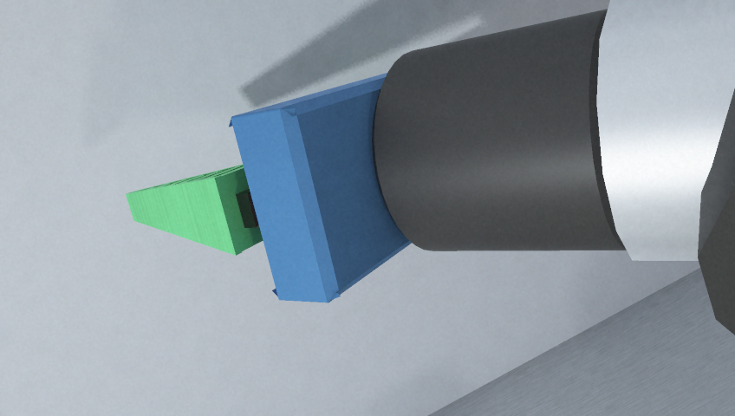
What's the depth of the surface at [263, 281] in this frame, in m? 0.394 m.
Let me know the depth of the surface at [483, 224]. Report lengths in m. 0.192 m.
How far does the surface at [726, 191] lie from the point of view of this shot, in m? 0.127 m.
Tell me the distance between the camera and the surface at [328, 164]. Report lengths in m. 0.187 m.
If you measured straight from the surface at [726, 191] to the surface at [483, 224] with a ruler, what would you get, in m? 0.075 m.
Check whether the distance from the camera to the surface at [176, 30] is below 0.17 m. Nope.
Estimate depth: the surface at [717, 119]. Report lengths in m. 0.144 m.
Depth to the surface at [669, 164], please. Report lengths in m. 0.151 m.
